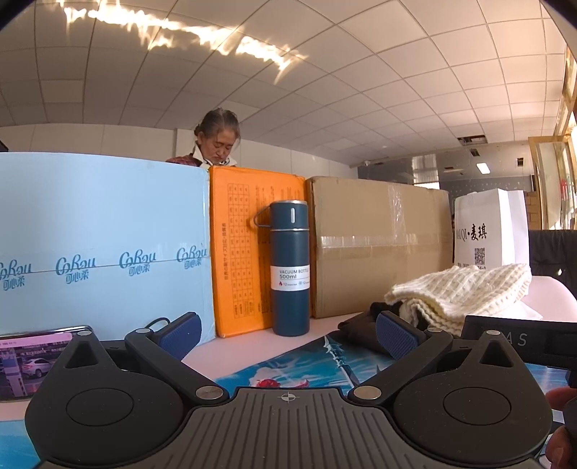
<question>Compute the depth difference, pixel [450, 183] minus pixel [164, 121].
A. 3.45 meters
B. 7.26 meters
C. 1.64 meters</question>
<answer>C</answer>
<question>Quick check: how far is pixel [193, 109] from pixel [164, 121]?
A. 0.57 meters
B. 1.84 meters
C. 3.30 meters
D. 1.02 meters</question>
<answer>A</answer>
<question>which one is more distant pixel [443, 48] or pixel [140, 121]
A. pixel [140, 121]
B. pixel [443, 48]</question>
<answer>A</answer>
<question>Could you tell me how far apart pixel [140, 121] and pixel [443, 48] really are?
A. 4.02 meters
B. 12.49 meters
C. 7.09 meters</question>
<answer>A</answer>
<question>In this image, is pixel [193, 109] over 1 meter away from the camera?
A. Yes
B. No</question>
<answer>A</answer>
<question>What's the camera depth reading for pixel [117, 94]?
A. 4.97 meters
B. 1.13 meters
C. 2.37 meters
D. 0.54 meters</question>
<answer>C</answer>
